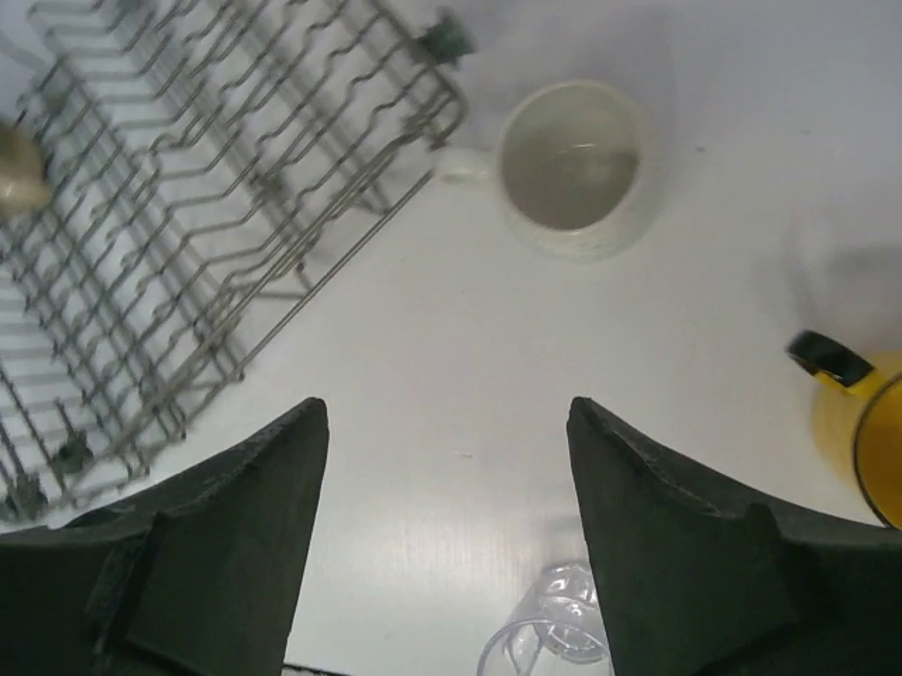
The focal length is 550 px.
- What's the camera's distance to the dish rack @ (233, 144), in inches?
- 17.5 inches.
- How much approach distance remains between the fingertips and the white mug @ (571, 169), in inches?
- 8.7 inches.
- How far must the arm move sideways so the gripper is aligned with the white mug @ (571, 169), in inches?
- Right by 3.0 inches.
